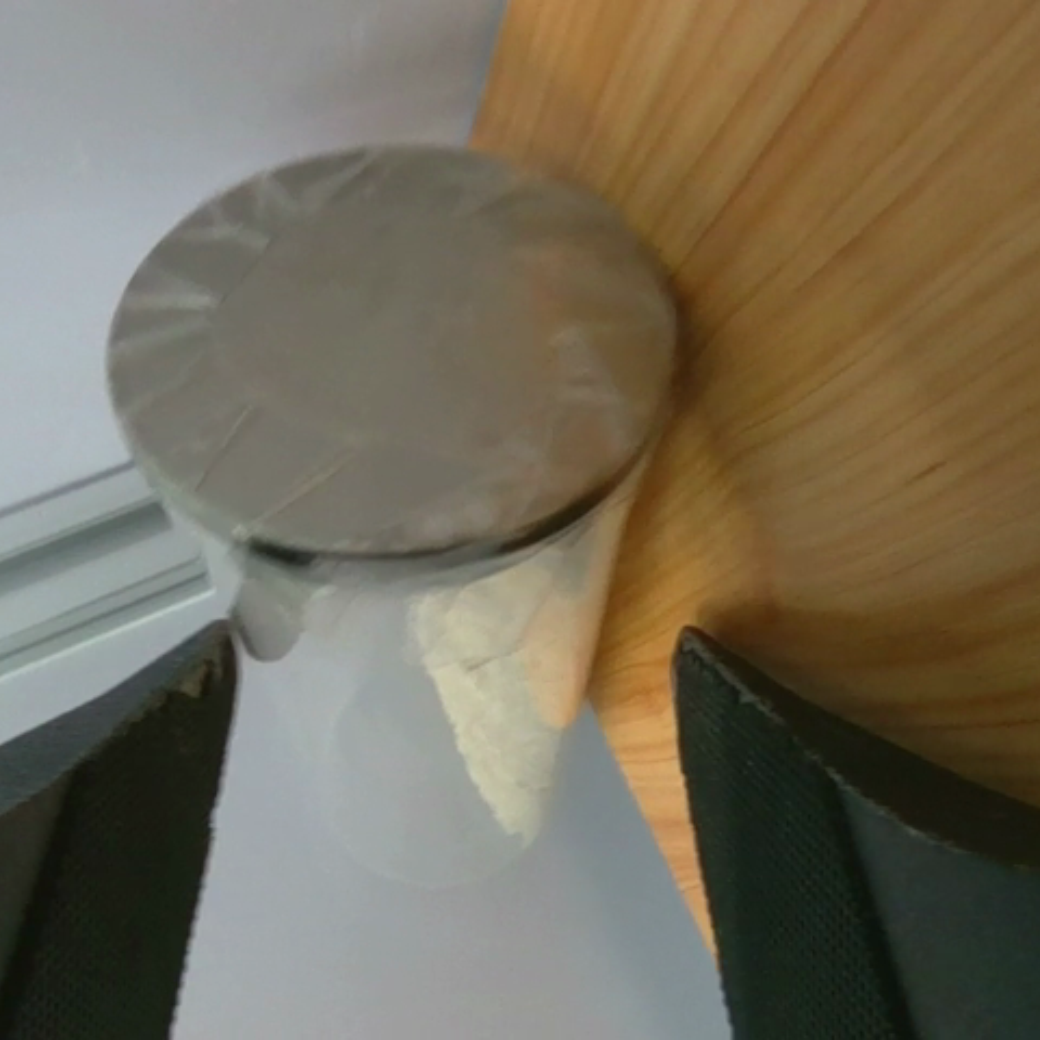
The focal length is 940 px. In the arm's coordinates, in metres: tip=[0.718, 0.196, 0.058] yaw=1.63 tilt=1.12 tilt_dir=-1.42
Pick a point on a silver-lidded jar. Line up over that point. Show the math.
Silver-lidded jar: pixel (395, 323)
Where the gripper would land: (629, 573)
Error right in the image ~ -0.012 m
Error up in the image ~ 0.059 m
Image right, in the arm's axes = (cos(yaw), sin(yaw)) = (cos(1.63), sin(1.63)) = (-0.059, 0.998)
Image up, in the arm's axes = (-sin(yaw), cos(yaw)) = (-0.998, -0.059)
Move = error right * image right + error up * image up = -0.012 * (-0.059, 0.998) + 0.059 * (-0.998, -0.059) = (-0.058, -0.015) m
Goal = tip + move = (0.718, 0.196) + (-0.058, -0.015) = (0.660, 0.181) m
Length of the move = sqrt((-0.058)**2 + (-0.015)**2) = 0.060 m
Already lined up (within 0.02 m)? 0.060 >= 0.02, so no
